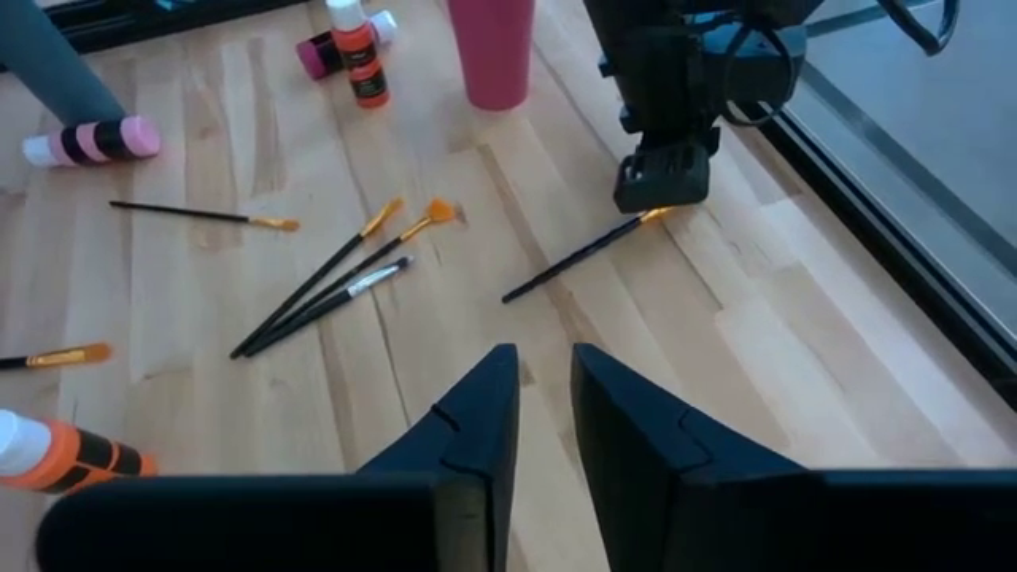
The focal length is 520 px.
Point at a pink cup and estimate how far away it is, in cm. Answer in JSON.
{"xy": [496, 73], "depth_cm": 45.0}
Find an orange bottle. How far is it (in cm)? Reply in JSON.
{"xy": [351, 24], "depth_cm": 42.4}
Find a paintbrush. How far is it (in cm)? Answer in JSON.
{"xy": [542, 278], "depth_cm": 38.2}
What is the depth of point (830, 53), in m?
1.810
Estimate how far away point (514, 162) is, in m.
0.447
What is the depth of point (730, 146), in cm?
44.6
